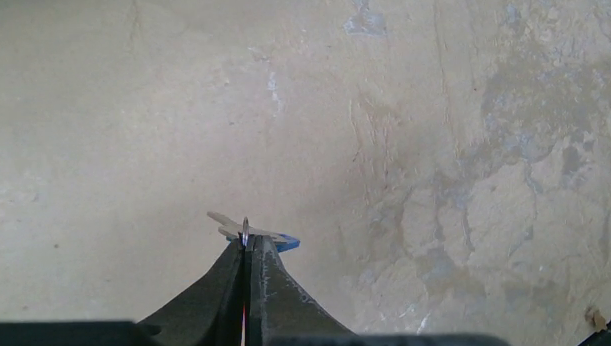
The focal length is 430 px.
At what distance from the camera does the table seen at 45,127 appear? Roughly is fine. Spell it out.
twenty-four centimetres
How far away from the viewer does the point at 384,20 sit? Roughly is fine. Spell it out.
thirty centimetres
What's the depth of the point at 182,225 in this frame? Roughly is fine. Spell it out.
twenty-four centimetres
Any idea how far the point at 182,225 is from the point at 71,158? Roughly is fine. Spell it out.
seven centimetres
Depth to the point at 402,187, please. Roughly is fine. Spell it out.
twenty-eight centimetres
Please report the distance between the lens and the point at 318,108. Roughly is fine. Spell it out.
twenty-eight centimetres
does the camera sit more than 42 centimetres from the point at 71,158
Reply YES or NO.
NO
